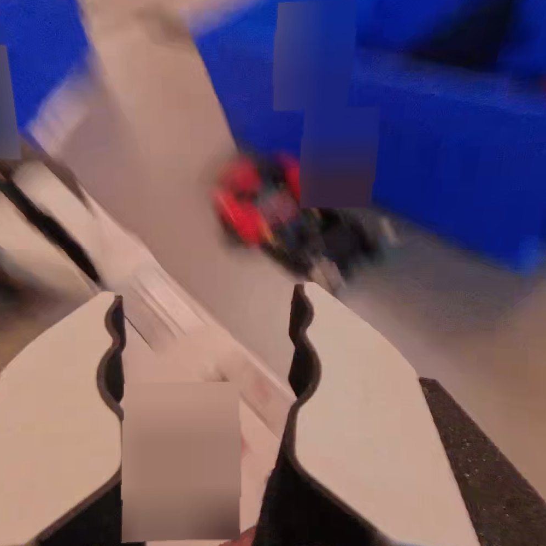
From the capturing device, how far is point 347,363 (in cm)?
9.6

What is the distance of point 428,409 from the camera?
0.09 m

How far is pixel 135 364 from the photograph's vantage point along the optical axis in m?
0.26

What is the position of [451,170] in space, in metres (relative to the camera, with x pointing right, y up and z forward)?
(0.090, 0.051, 0.254)

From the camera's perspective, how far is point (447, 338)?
25.3 centimetres

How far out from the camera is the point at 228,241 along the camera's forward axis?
12.86 inches

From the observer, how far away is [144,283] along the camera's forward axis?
30.2 centimetres

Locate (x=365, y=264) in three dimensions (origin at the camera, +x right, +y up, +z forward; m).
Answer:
(0.056, 0.003, 0.295)

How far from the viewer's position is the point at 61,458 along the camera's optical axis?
0.218ft

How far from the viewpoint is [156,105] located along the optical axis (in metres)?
0.49

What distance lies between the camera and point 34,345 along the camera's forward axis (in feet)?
0.30

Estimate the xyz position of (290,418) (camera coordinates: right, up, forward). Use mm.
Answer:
(3, -27, 80)
